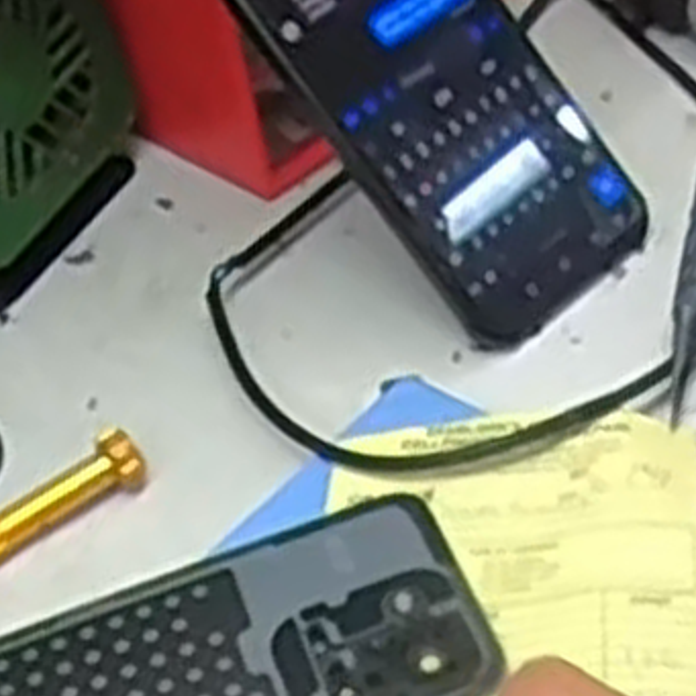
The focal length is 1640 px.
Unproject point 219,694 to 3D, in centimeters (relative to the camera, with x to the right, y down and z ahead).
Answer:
(-3.2, 8.6, 40.5)

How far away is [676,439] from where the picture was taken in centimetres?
45.3

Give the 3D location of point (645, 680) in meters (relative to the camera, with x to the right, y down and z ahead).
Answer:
(0.071, 0.079, 0.383)

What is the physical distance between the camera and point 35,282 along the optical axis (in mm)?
569

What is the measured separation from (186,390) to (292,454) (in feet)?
0.164

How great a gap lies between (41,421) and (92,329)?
4.3cm

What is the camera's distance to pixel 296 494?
45.9cm

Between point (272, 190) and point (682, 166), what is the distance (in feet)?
0.465

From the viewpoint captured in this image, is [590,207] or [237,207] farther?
[237,207]

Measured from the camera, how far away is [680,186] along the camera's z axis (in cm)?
53.9

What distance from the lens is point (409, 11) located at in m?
0.513

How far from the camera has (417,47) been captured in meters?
0.511

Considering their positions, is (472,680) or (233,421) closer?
(472,680)

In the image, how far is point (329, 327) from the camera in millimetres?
522

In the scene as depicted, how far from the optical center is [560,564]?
0.418m

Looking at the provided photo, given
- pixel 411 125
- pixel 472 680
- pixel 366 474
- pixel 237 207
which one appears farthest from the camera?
pixel 237 207

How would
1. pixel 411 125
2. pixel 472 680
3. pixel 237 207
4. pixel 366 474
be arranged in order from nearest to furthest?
1. pixel 472 680
2. pixel 366 474
3. pixel 411 125
4. pixel 237 207

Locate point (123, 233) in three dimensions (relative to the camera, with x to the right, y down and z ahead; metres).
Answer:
(-0.078, -0.039, 0.581)

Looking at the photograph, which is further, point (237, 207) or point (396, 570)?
point (237, 207)

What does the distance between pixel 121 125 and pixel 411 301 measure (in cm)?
14.1

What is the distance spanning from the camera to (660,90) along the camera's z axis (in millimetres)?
593

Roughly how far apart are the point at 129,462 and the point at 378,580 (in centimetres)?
9.1

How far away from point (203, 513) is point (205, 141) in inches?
6.96
